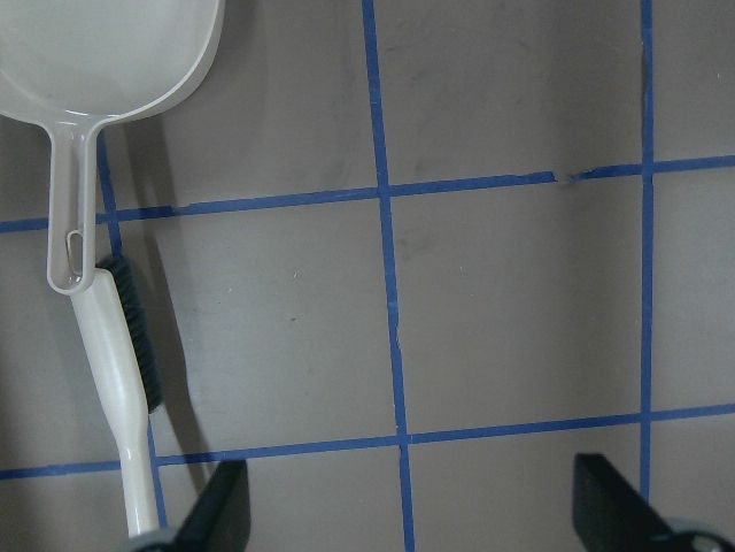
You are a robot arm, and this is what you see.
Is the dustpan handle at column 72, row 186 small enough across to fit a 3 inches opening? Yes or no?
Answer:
yes
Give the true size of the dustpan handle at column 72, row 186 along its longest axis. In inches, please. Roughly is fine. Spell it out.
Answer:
five inches
